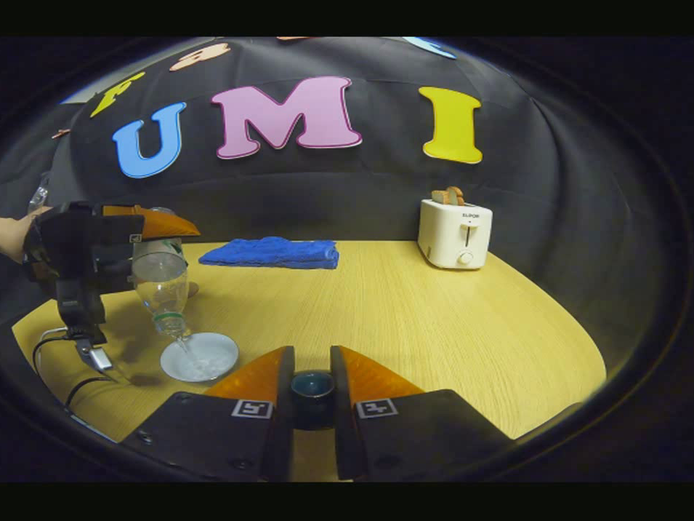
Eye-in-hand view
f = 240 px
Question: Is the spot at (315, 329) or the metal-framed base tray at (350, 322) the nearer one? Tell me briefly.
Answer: This photo doesn't show any metal-framed base tray.

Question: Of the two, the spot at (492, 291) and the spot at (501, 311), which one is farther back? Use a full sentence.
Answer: Comparing how far the spot at (492, 291) and the spot at (501, 311) are from the camera, the farther is the spot at (492, 291).

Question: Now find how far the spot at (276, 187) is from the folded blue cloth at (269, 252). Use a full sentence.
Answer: The actual distance between the folded blue cloth at (269, 252) and the spot at (276, 187) is close to 20.4 cm.

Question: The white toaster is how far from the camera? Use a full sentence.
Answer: The distance from the camera to the white toaster is 44.6 cm.

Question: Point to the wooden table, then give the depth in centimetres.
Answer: (426, 325), 30.6 cm

